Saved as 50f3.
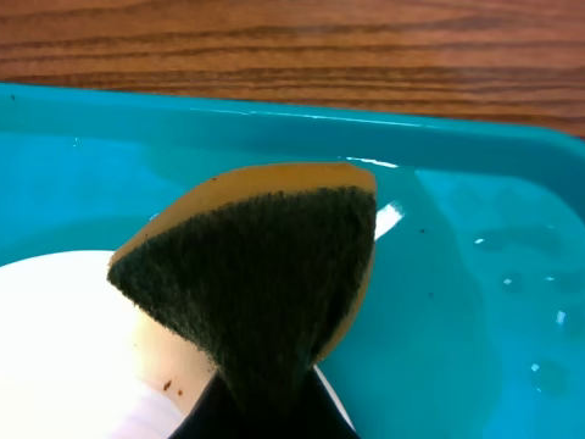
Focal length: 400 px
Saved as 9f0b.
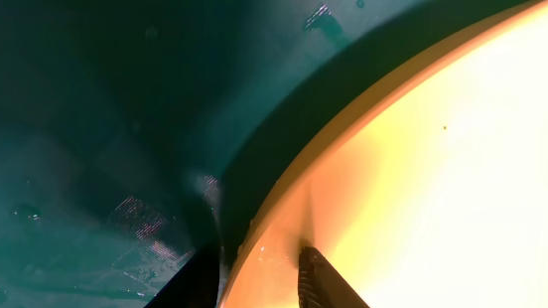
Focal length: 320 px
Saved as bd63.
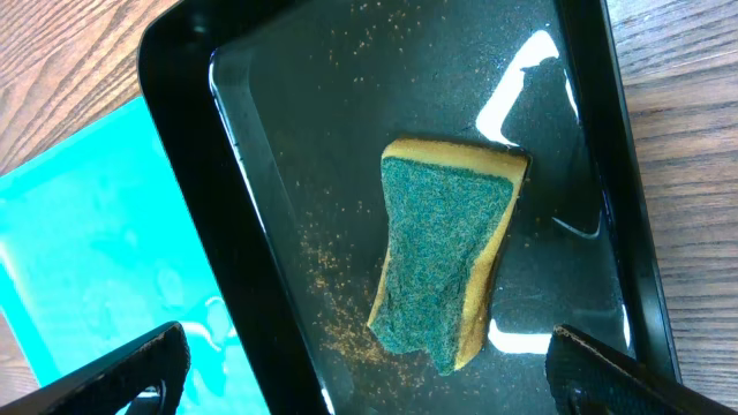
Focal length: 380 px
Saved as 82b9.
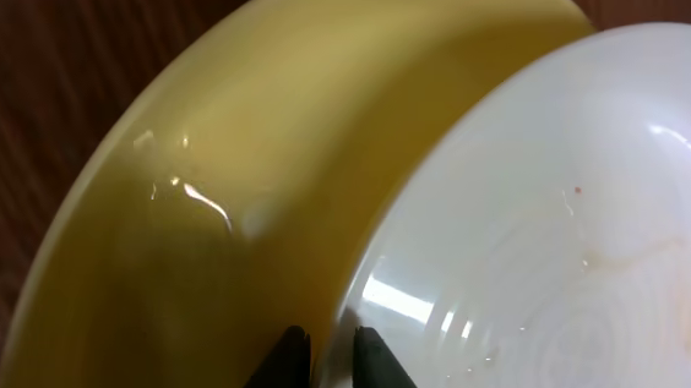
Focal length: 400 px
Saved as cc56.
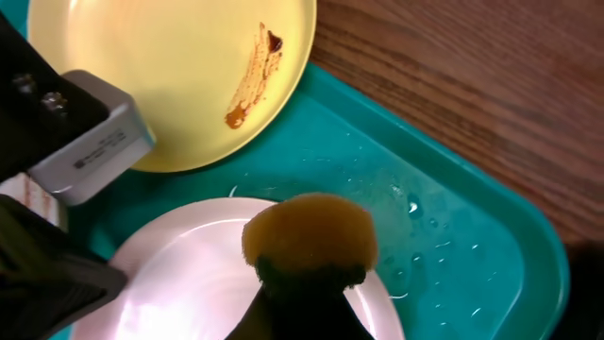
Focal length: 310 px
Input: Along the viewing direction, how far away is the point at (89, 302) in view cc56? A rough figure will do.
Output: The point at (89, 302) in view cc56 sits about 6 in away.
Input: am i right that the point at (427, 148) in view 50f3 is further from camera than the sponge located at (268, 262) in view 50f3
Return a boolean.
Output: true
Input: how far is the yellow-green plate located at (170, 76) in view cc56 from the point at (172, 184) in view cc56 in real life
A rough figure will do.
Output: Close to 3 in.
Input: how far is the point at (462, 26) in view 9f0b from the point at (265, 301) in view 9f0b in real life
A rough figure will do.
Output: roughly 4 in
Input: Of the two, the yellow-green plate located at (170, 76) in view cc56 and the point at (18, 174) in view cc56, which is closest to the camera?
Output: It looks like the point at (18, 174) in view cc56 is nearer.
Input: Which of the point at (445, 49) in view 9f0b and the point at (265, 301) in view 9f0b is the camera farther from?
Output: The point at (265, 301) in view 9f0b is the farther one.
